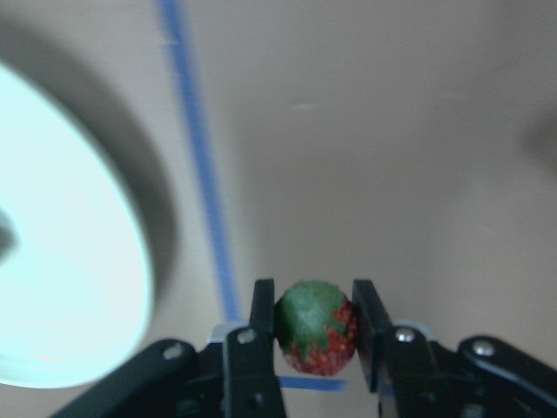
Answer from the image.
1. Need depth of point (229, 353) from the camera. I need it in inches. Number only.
4
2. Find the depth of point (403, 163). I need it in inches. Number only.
7
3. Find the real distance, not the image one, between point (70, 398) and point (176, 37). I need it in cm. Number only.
28
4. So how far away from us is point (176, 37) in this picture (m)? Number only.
0.17
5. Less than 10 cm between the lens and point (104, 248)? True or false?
false
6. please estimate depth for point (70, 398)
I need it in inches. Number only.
12
